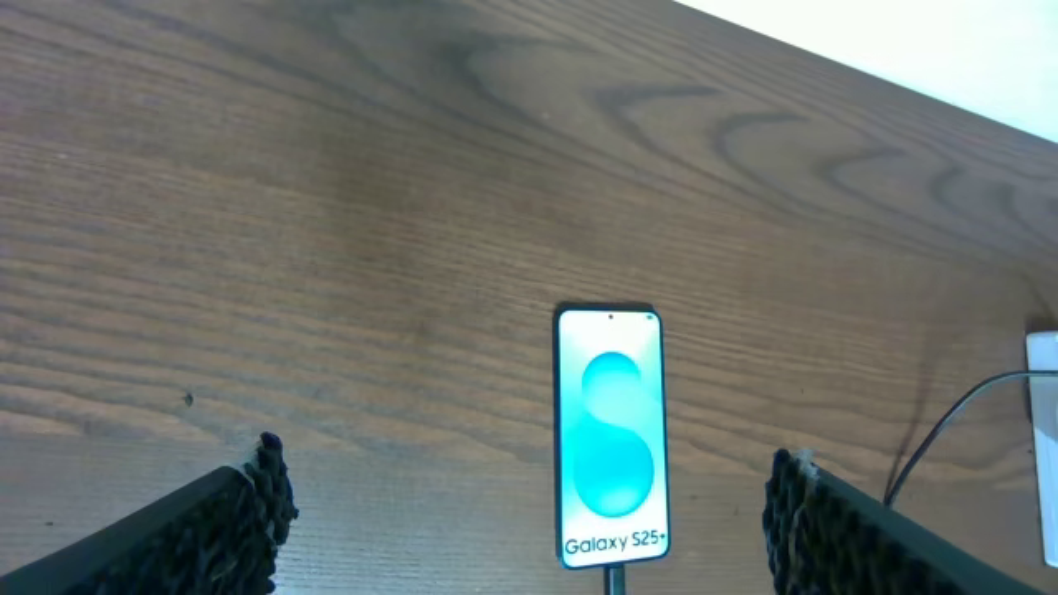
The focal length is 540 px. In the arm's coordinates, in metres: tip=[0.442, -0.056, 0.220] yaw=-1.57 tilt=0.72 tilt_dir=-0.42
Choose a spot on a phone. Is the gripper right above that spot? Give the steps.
Phone: pixel (612, 440)
Where the gripper would land: (394, 428)
Offset right in the picture: about 0.132 m
Offset up in the picture: about -0.008 m
Picture right, in the arm's axes = (cos(yaw), sin(yaw)) = (cos(-1.57), sin(-1.57)) = (0.001, -1.000)
Picture up, in the arm's axes = (-sin(yaw), cos(yaw)) = (1.000, 0.001)
Move = offset right * picture right + offset up * picture up = 0.132 * (0.001, -1.000) + (-0.008) * (1.000, 0.001) = (-0.008, -0.132) m
Goal = tip + move = (0.442, -0.056) + (-0.008, -0.132) = (0.434, -0.188) m
Distance to move = sqrt((-0.008)^2 + (-0.132)^2) = 0.132 m
Lined up (within 0.02 m)? 0.132 >= 0.02, so no
